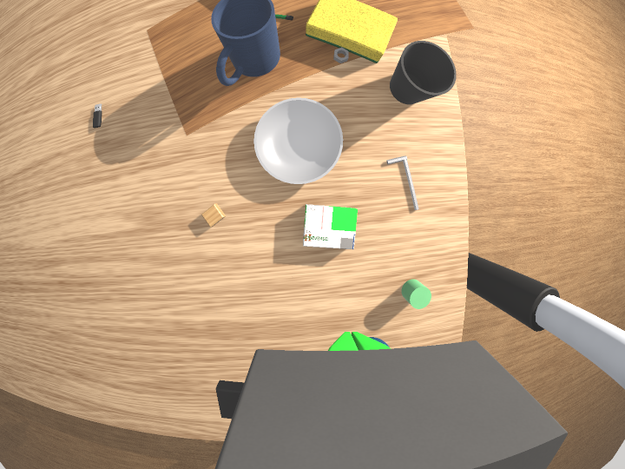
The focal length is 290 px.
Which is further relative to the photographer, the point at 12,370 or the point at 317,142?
the point at 12,370

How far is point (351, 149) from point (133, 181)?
12.51 inches

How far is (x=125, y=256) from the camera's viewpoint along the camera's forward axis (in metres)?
0.387

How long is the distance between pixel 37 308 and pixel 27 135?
13.43 inches

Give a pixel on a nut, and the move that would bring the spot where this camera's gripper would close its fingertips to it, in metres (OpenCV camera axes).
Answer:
[342,51], offset (0.023, -0.306, 0.214)

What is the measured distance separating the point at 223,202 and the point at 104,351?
36.3 centimetres

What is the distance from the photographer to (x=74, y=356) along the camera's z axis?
40.9 cm

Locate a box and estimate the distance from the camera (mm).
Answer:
(330,227), 369 mm

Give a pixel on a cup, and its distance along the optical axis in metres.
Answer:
(423,72), 0.344 metres

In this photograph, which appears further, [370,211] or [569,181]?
[569,181]

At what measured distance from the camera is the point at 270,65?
13.41 inches

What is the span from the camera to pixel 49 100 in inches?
13.27

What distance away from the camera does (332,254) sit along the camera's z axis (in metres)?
0.400

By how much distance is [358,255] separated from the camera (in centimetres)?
40.2

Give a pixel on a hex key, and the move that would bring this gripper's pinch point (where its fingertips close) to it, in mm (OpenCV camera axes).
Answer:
(408, 175), offset (113, -132, 244)

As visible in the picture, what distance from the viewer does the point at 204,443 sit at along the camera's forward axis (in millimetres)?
1218

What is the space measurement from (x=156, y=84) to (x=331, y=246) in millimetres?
347

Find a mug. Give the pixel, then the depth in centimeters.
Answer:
[248,49], 27.4 centimeters

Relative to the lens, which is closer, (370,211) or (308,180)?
(308,180)

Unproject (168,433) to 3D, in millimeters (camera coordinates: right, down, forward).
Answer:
(-286, 397, 441)

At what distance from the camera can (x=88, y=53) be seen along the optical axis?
331 mm

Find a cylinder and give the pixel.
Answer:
(416, 293)

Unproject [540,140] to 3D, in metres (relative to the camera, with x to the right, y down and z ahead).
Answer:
(1.095, -0.453, 1.060)
